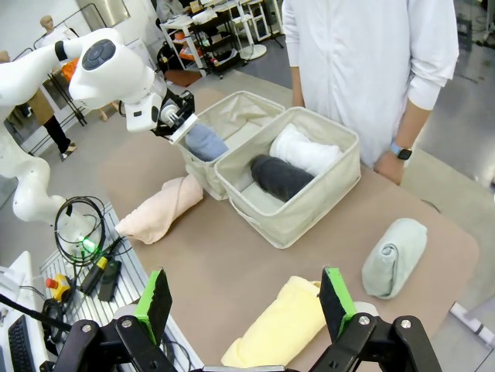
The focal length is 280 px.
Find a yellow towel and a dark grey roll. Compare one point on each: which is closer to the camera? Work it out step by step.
Yellow towel: pixel (282, 331), depth ~ 43.4 cm
Dark grey roll: pixel (282, 180), depth ~ 63.3 cm
Compare the depths: 43.4 < 63.3
Answer: yellow towel
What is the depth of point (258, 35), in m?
3.40
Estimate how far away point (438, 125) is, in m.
1.82
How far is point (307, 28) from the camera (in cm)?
59.1
